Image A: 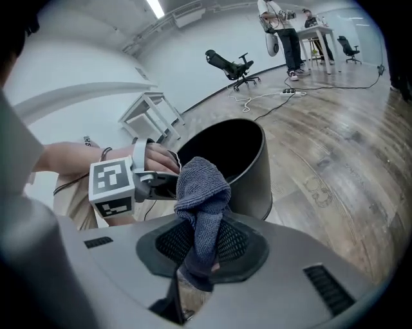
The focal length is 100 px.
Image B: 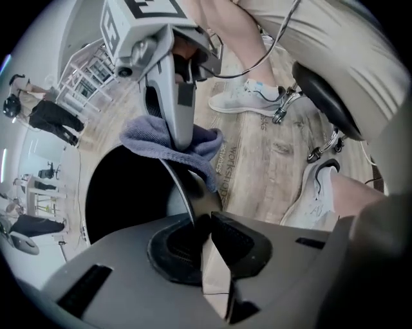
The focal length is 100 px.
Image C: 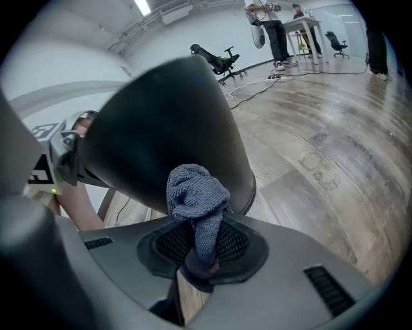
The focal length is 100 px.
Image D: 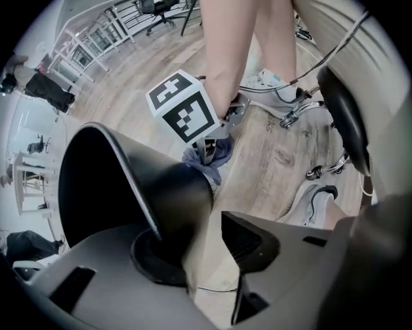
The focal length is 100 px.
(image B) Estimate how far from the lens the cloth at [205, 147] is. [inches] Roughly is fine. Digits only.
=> 6
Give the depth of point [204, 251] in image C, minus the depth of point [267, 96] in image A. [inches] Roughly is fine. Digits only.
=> -29
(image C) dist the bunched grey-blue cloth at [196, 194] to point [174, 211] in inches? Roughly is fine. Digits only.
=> 1
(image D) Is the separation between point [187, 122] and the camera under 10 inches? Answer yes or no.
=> Yes
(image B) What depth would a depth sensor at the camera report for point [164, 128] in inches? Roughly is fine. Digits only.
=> 4
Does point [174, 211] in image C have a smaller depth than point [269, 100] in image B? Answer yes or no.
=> Yes
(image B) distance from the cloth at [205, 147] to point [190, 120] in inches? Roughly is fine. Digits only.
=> 2
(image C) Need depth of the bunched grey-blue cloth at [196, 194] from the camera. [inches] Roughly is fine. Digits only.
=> 3
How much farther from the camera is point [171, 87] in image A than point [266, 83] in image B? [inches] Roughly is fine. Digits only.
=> 98
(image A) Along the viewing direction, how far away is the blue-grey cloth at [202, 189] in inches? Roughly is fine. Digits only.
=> 3
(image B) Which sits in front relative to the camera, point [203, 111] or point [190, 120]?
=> point [190, 120]
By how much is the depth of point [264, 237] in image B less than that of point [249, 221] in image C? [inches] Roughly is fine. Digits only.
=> 1
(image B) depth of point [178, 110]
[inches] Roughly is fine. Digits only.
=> 3
